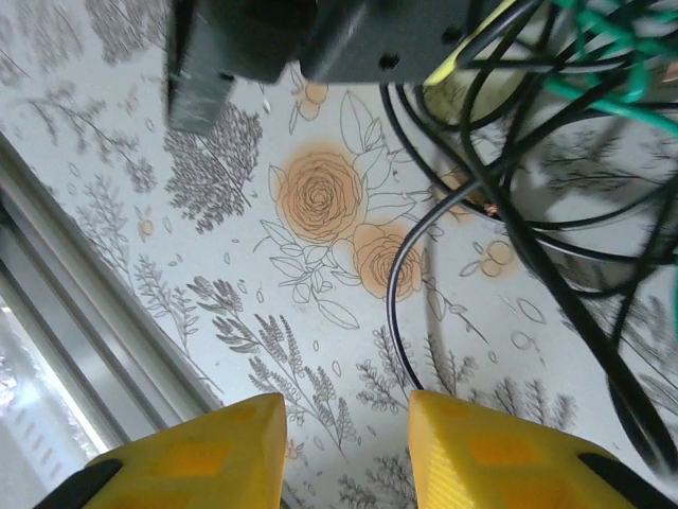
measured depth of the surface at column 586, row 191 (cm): 13.5
